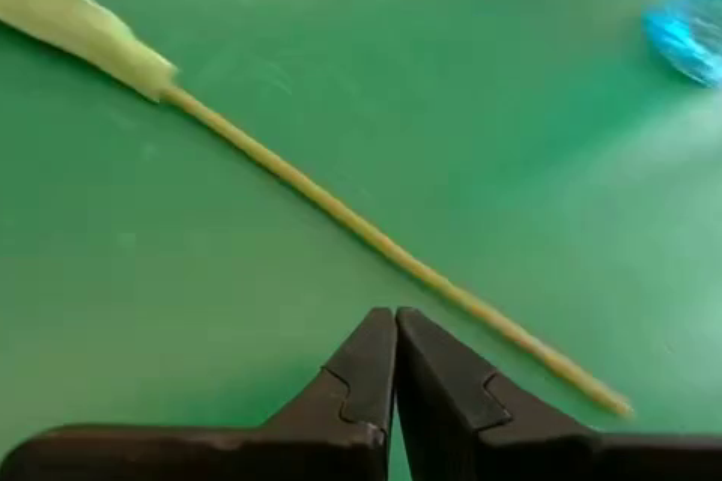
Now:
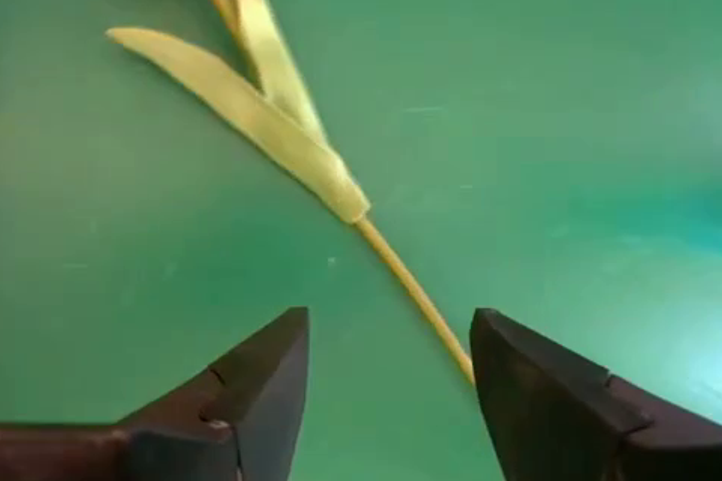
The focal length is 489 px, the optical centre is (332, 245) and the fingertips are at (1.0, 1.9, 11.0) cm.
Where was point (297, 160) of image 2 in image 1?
[51, 20]
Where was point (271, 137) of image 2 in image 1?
out of view
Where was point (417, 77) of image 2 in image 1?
out of view
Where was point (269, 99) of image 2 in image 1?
out of view
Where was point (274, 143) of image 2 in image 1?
[16, 5]
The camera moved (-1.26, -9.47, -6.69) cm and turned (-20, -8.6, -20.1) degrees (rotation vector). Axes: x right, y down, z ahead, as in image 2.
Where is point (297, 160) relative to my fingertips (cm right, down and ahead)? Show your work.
Same point in image 1: (51, 20)
Lens distortion: small
Without the rotation = (51, 20) rotated by (20, 8.6, 20.1) degrees = (219, -309)
Shift in y = -309 - 160 = -469 px
Pixels from centre = -309 - 245 = -554 px
Depth = (focal length * move down - pixels from centre * move ahead) / shift = (489 * (-9.47) - (-554) * (-6.69)) / (-469) = (-4630.83 - 3706.26) / (-469) = -8337.09 / (-469) = 17.8 cm
Right of the camera = (x - centre x) * depth / focal length = (297 - 332) * 17.8 / 489 = -1.3 cm
Down from the camera = (y - centre y) * depth / focal length = (160 - 245) * 17.8 / 489 = -3.1 cm
Offset = (right, down, depth) - fingertips = (-1.3, -3.1, 17.8) - (1.0, 1.9, 11.0) = (-2.3, -5.0, 6.8) cm
Would closing now pinch that exact spot? no
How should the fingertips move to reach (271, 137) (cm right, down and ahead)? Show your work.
Same point in image 1: out of view, so can't triangulate
Estimated depth ~ 17.3 cm
Right of the camera = (x - centre x) * depth / focal length = (271 - 332) * 17.3 / 489 = -2.2 cm
Down from the camera = (y - centre y) * depth / focal length = (137 - 245) * 17.3 / 489 = -3.8 cm
Offset = (right, down, depth) - fingertips = (-2.2, -3.8, 17.3) - (1.0, 1.9, 11.0) = (-3.2, -5.7, 6.3) cm
Would closing now pinch that exact spot? no
